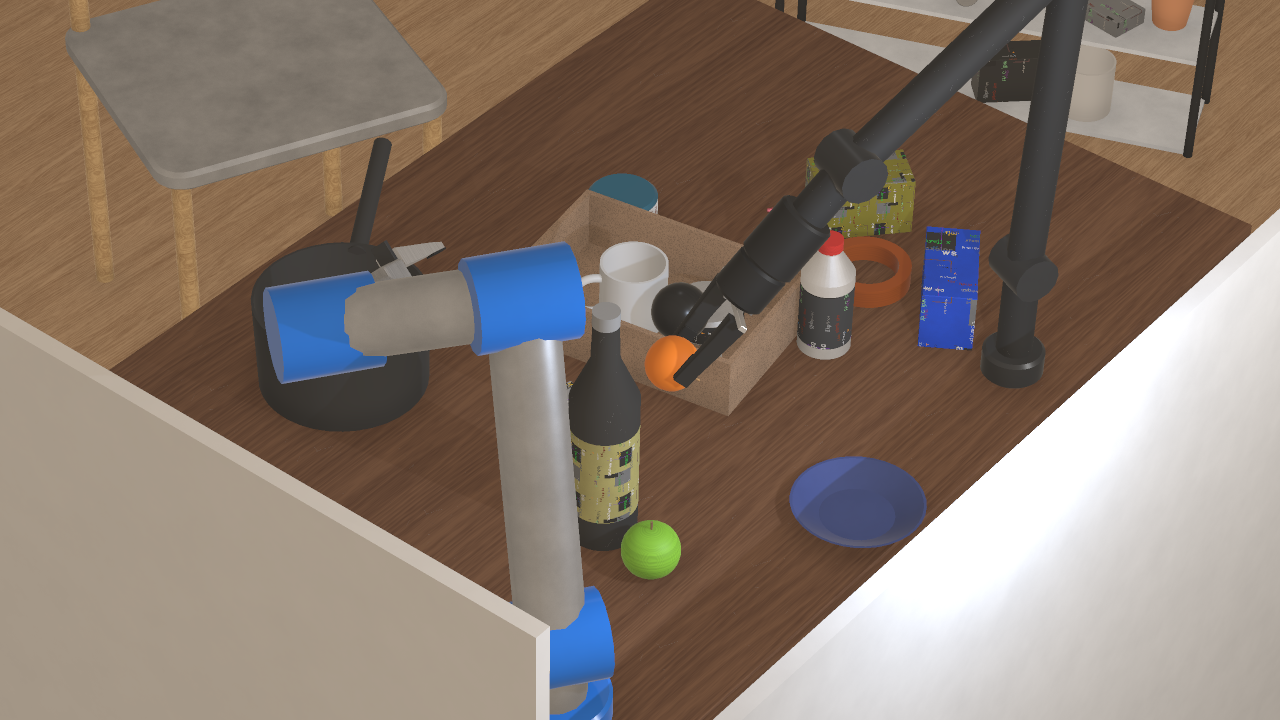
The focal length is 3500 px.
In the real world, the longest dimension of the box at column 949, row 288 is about 15 cm.
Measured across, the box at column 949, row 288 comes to 6 cm.
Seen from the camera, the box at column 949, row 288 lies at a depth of 400 cm.
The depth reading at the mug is 408 cm.
